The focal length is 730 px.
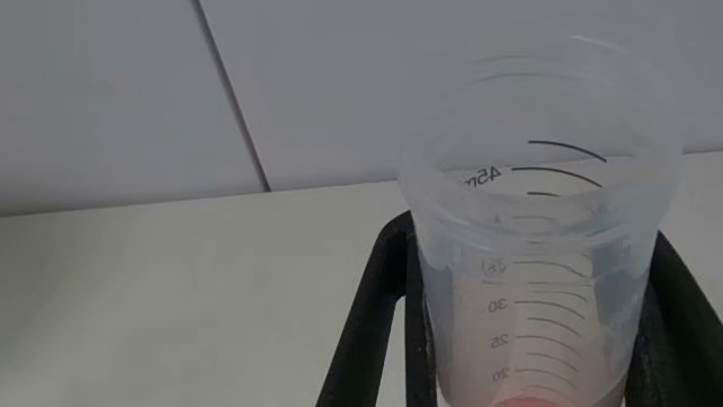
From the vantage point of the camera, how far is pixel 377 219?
1.227ft

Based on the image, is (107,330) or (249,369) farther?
(107,330)

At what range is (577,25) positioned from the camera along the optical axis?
327 millimetres

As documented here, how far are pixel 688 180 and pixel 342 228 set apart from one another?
176mm

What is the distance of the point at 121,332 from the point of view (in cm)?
35.0

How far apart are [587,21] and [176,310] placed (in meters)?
0.232

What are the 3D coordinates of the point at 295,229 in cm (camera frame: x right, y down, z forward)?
(-3.2, 1.4, 38.2)

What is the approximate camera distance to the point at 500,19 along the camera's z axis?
1.079ft

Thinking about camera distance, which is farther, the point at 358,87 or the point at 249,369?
the point at 358,87

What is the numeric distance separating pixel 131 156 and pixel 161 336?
10.8 centimetres

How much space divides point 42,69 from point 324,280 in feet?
0.550

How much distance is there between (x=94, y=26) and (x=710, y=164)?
11.94 inches

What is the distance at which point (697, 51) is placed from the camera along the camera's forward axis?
32.6 centimetres

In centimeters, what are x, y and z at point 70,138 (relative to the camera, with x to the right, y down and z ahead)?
(-14.7, -3.2, 39.9)

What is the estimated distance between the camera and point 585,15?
32.3 cm

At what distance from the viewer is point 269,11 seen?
34.0 centimetres

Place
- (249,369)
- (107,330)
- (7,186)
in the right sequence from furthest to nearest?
1. (7,186)
2. (107,330)
3. (249,369)

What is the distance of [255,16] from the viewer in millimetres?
343

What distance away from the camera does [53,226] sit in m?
0.424

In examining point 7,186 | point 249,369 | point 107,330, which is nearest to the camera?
point 249,369

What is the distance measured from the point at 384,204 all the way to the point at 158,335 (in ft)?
0.415

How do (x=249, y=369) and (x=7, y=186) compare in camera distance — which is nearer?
(x=249, y=369)

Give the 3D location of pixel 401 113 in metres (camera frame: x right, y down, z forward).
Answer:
(0.021, -0.044, 0.368)
